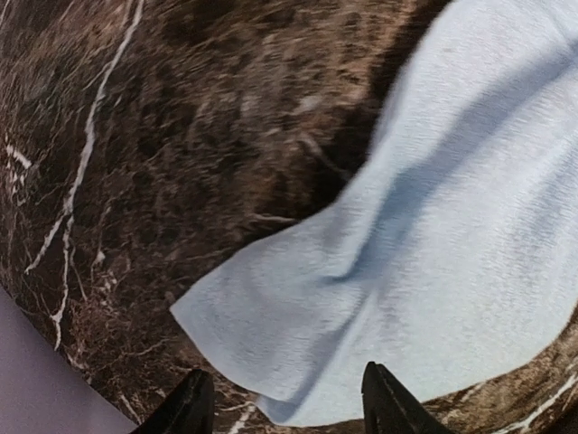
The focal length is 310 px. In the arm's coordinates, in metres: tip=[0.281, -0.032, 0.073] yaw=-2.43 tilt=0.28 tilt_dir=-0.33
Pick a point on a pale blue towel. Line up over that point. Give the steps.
Pale blue towel: at (436, 273)
Where the gripper would land: (303, 314)
Offset right in the picture ≈ 0.063 m
Offset up in the picture ≈ 0.020 m
Picture right, in the arm's axes = (cos(yaw), sin(yaw)) = (cos(-2.43), sin(-2.43)) = (-0.757, -0.653)
Picture up, in the arm's axes = (-sin(yaw), cos(yaw)) = (0.653, -0.757)
Move = offset right × picture right + offset up × picture up = 0.063 × (-0.757, -0.653) + 0.020 × (0.653, -0.757) = (-0.035, -0.056) m
Goal = tip + move = (0.281, -0.032) + (-0.035, -0.056) = (0.246, -0.088) m
Distance to move = √((-0.035)² + (-0.056)²) = 0.066 m
Lined up before the move (within 0.02 m)? 0.066 ≥ 0.02, so no
